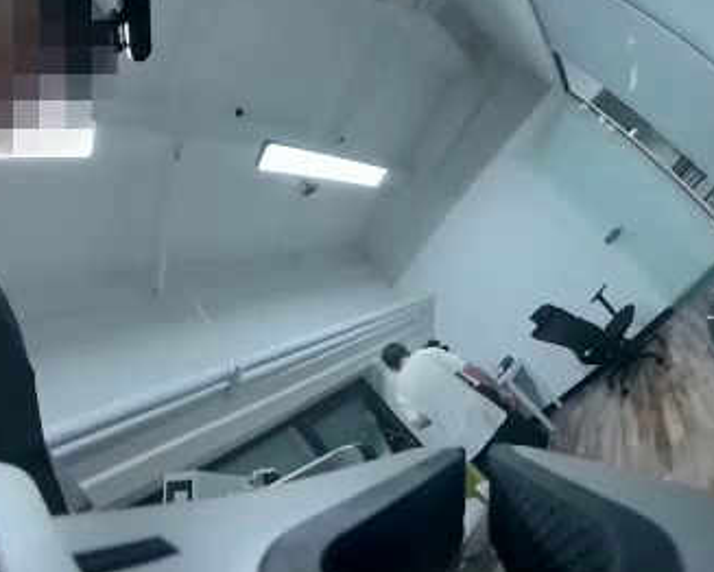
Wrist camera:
The distance from the camera to pixel <470, 249> is 11.4 ft.
Looking at pixel <691, 313> and pixel <608, 453>, what sits nearer the lens is pixel <608, 453>.
In camera coordinates, pixel <643, 252> has a depth of 7.3 ft.
The vector from pixel <350, 435> to pixel <614, 225> has a length of 10.7 ft.
The straight-line distance between pixel <643, 252> and pixel <608, 453> is 6.3 ft.
